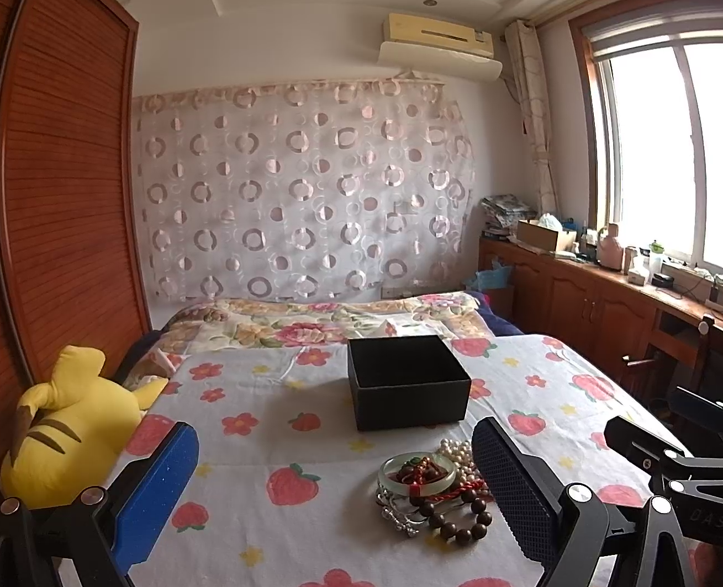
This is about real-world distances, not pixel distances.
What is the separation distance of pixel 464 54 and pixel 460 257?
1478mm

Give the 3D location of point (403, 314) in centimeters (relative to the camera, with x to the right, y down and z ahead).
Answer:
(18.5, 8.9, 148.6)

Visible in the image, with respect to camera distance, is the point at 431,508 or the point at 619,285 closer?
the point at 431,508

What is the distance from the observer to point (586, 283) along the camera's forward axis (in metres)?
1.421

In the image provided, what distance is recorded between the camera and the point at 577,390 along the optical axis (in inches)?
16.23

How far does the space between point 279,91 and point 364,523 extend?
230.3cm

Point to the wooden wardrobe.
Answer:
(33, 201)

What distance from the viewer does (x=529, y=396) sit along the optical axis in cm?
40.9

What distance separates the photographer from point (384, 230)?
2273mm

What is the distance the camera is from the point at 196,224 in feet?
6.594

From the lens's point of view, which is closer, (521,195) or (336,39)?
(336,39)

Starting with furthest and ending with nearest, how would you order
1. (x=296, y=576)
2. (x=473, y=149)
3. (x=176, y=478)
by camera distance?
(x=473, y=149), (x=296, y=576), (x=176, y=478)

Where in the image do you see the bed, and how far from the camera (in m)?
(248, 548), 0.198 m

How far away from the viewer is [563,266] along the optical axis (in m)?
1.585

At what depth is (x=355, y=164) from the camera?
2.114 meters

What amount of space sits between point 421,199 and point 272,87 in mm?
1249

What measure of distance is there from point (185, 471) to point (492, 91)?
2811mm

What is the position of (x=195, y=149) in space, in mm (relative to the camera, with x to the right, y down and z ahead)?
(-1047, -966, 1874)

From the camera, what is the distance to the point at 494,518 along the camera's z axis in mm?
227
